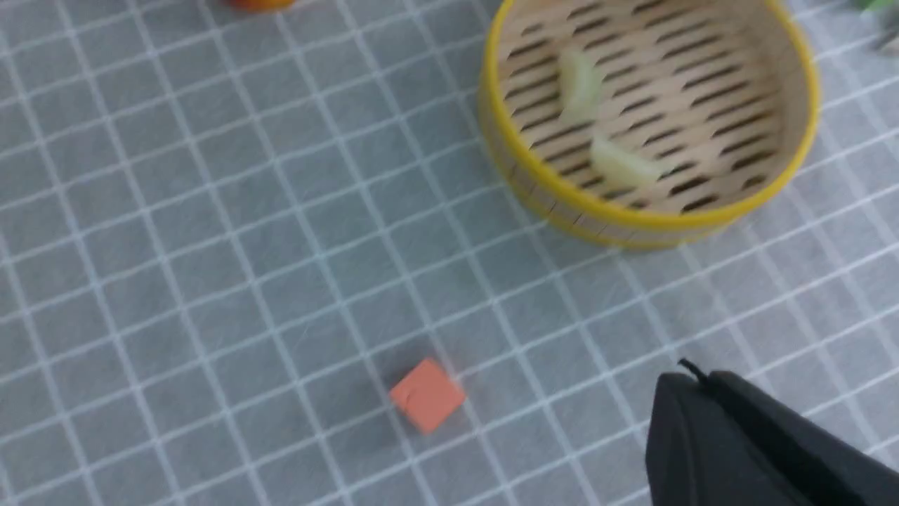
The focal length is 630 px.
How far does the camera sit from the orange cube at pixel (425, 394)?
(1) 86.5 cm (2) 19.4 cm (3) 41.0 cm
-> 3
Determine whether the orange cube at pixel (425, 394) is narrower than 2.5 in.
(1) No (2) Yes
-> 2
